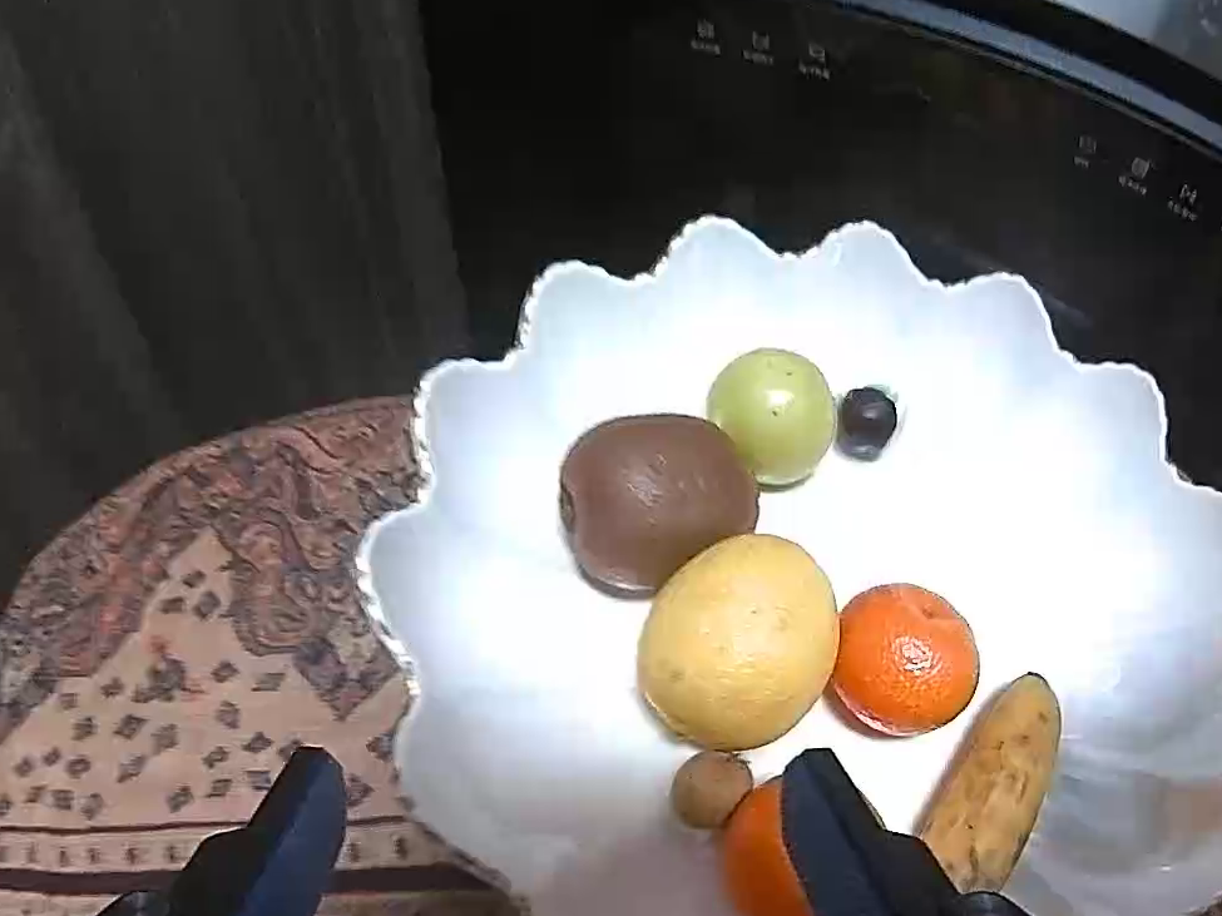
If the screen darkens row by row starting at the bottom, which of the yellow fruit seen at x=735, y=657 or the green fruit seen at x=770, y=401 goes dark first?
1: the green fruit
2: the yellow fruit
2: the yellow fruit
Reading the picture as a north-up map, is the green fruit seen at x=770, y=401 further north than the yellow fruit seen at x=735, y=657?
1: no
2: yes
2: yes
